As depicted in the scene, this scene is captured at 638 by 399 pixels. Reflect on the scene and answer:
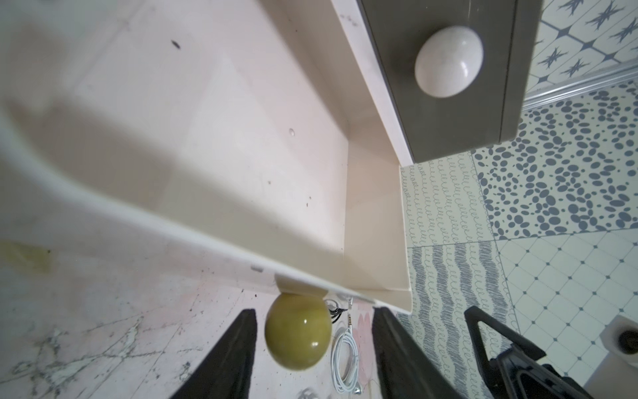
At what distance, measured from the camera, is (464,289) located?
1.947 feet

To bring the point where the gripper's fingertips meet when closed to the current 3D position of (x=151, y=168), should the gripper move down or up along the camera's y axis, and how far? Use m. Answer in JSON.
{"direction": "up", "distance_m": 0.059}

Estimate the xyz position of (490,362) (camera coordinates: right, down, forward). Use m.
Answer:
(0.188, 0.168, 0.239)

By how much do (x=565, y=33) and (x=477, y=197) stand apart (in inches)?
14.36

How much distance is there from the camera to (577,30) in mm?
452

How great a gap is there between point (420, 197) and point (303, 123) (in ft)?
2.111

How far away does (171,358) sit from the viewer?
142 mm

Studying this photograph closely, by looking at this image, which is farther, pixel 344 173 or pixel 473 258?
pixel 473 258

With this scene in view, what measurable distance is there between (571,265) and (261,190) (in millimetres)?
730

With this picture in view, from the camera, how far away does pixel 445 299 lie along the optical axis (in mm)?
611

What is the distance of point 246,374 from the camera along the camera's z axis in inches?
3.27

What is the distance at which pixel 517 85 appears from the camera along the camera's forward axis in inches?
5.10

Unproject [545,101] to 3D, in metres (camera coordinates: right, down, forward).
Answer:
(0.617, -0.233, 0.598)

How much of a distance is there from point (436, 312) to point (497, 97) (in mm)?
637

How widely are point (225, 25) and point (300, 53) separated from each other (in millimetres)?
75

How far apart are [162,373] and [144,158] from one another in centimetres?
13.3

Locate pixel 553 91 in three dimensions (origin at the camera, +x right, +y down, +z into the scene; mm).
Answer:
(623, -252, 583)

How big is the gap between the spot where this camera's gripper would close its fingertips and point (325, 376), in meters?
0.245

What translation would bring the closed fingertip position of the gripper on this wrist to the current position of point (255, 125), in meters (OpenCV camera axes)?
(-0.034, -0.087, 0.032)

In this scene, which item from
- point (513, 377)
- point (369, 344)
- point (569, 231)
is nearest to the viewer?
point (513, 377)

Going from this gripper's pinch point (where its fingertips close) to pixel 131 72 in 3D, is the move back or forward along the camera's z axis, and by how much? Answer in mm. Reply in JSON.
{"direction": "back", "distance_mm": 18}

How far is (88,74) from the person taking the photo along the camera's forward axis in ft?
0.219

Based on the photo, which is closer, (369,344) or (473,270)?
(369,344)

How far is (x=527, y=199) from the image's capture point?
57.2cm

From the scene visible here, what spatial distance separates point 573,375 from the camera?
46.2cm

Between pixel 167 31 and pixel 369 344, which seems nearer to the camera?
pixel 167 31

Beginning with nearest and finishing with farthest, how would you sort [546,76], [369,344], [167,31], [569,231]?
[167,31] → [369,344] → [569,231] → [546,76]
